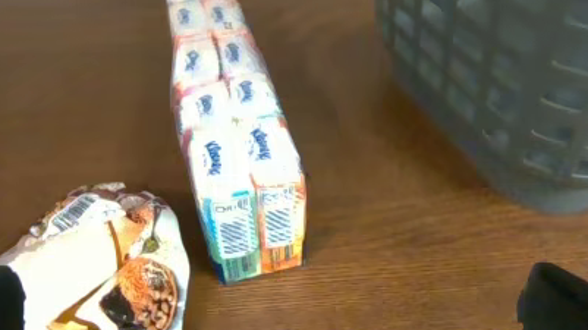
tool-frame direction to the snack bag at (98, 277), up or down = down
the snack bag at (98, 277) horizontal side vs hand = left
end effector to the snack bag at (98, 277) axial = 0.109 m
